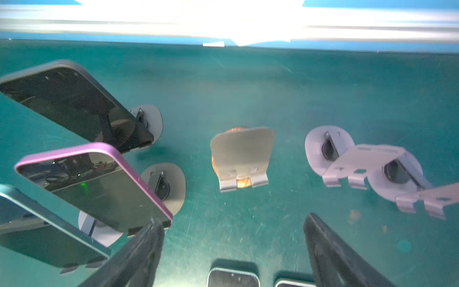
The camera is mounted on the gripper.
Input: If the gripper heads right from where it is now, is it moving away from the black phone at pixel (55,88)?
Output: yep
Input: In the image, to move the teal phone at pixel (59,240) to the black phone at pixel (55,88), is the direction down or up?
Output: up
Input: Need to move the gripper toward the teal phone at pixel (59,240) — which way sideways should it go?
Output: left
Input: Could you work out how the purple phone at pixel (86,173) must move to reach the black phone at pixel (55,88), in terms of the camera's left/right, up/down and forward/back? [cm] Use signs: + is left and up and forward.
Output: [5.0, 7.1, 2.2]
